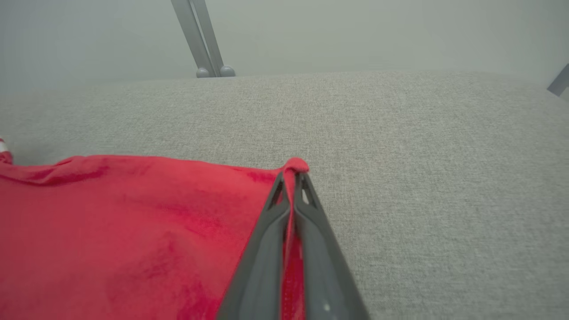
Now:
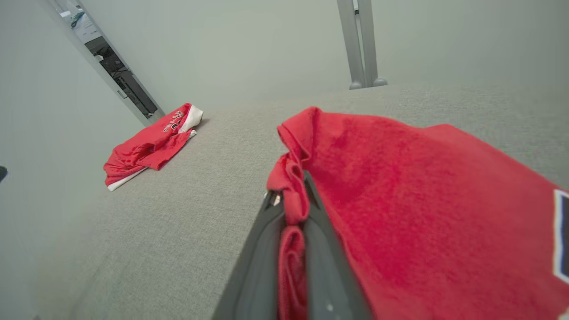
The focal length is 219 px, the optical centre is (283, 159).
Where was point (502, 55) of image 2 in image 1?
[325, 53]
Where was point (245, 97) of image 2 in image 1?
[70, 75]
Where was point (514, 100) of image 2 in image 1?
[269, 106]
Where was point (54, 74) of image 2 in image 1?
out of view
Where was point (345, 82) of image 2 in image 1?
[190, 66]
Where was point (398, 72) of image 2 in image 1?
[240, 61]
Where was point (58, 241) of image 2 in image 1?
out of view
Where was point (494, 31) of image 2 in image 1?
[316, 29]
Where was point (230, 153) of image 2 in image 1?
out of view
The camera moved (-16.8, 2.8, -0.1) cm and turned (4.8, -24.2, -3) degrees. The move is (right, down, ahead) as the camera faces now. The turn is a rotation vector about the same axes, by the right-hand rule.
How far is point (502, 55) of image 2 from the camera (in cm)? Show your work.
In image 1: (325, 53)
Lens distortion: too large to triangulate
Depth by eye ≈ 48.7 cm
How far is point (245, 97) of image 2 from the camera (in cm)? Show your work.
In image 1: (70, 75)
Lens distortion: too large to triangulate
Depth by eye ≈ 87.5 cm
